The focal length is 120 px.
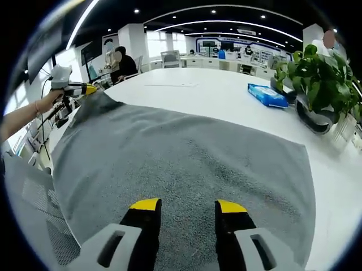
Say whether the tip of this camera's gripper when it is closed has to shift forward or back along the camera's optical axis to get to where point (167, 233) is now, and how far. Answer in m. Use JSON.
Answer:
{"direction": "back", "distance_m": 0.022}

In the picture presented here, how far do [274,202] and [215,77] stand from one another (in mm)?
688

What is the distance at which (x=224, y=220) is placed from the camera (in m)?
0.069

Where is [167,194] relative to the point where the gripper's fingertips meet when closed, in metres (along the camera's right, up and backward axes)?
(-0.035, -0.010, -0.015)

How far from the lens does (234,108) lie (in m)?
0.304

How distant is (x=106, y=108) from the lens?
1.188 feet

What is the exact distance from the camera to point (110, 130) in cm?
26.3

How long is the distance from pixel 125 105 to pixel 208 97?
29.1cm

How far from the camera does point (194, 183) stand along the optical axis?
0.152 m

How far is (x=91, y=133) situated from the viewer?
0.873ft

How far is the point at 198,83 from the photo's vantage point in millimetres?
513

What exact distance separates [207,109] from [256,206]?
25.0 cm

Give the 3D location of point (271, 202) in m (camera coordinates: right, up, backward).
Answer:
(0.115, -0.079, -0.115)

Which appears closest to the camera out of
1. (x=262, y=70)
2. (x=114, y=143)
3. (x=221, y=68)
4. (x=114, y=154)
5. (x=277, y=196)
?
(x=277, y=196)

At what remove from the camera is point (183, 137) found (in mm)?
223

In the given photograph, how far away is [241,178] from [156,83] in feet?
1.957

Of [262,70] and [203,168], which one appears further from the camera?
[262,70]

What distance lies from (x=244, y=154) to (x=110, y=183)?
224mm

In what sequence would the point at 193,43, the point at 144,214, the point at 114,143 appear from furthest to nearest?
the point at 193,43, the point at 114,143, the point at 144,214

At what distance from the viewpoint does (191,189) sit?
0.478 feet

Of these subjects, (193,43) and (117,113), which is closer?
(117,113)

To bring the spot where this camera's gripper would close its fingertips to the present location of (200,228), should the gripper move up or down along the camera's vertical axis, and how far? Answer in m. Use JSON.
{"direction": "down", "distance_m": 0.039}

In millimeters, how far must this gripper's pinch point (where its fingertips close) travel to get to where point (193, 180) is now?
29

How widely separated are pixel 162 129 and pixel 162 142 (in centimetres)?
3.7

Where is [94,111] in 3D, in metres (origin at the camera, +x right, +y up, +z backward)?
(-0.349, 0.124, -0.346)

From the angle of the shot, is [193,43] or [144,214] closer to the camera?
[144,214]

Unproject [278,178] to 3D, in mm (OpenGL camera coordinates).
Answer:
(146, -54, -139)
